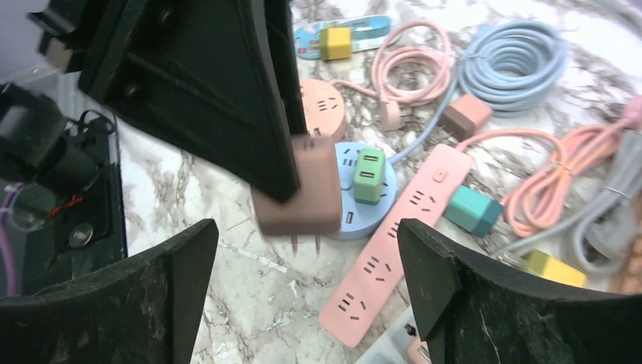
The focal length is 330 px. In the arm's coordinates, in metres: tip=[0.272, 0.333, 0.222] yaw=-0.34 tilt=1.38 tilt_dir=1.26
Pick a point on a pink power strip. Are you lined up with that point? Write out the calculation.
Pink power strip: pixel (348, 314)
Spot straight below the gripper: (309, 227)
Gap right in the picture ≈ 0.008 m
Gap up in the picture ≈ -0.016 m
Picture right, in the arm's axes = (cos(yaw), sin(yaw)) = (cos(-0.34), sin(-0.34)) = (0.943, -0.333)
Picture up, in the arm's axes = (-sin(yaw), cos(yaw)) = (0.333, 0.943)
Move = gap right * picture right + gap up * picture up = 0.008 * (0.943, -0.333) + (-0.016) * (0.333, 0.943) = (0.002, -0.018) m
Goal = tip + move = (0.272, 0.333) + (0.002, -0.018) = (0.274, 0.315) m
Distance to move = sqrt(0.002^2 + (-0.018)^2) = 0.018 m
Lined up (within 0.02 m)? 0.018 < 0.02, so yes
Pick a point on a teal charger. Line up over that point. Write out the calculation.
Teal charger: pixel (473, 211)
Spot straight below the gripper: (309, 227)
Gap right in the picture ≈ 0.132 m
Gap up in the picture ≈ 0.069 m
Picture right, in the arm's axes = (cos(yaw), sin(yaw)) = (cos(-0.34), sin(-0.34)) = (0.943, -0.333)
Picture up, in the arm's axes = (-sin(yaw), cos(yaw)) = (0.333, 0.943)
Move = gap right * picture right + gap up * picture up = 0.132 * (0.943, -0.333) + 0.069 * (0.333, 0.943) = (0.147, 0.021) m
Goal = tip + move = (0.272, 0.333) + (0.147, 0.021) = (0.419, 0.354) m
Distance to move = sqrt(0.147^2 + 0.021^2) = 0.148 m
Already lined up (within 0.02 m)? 0.148 >= 0.02, so no
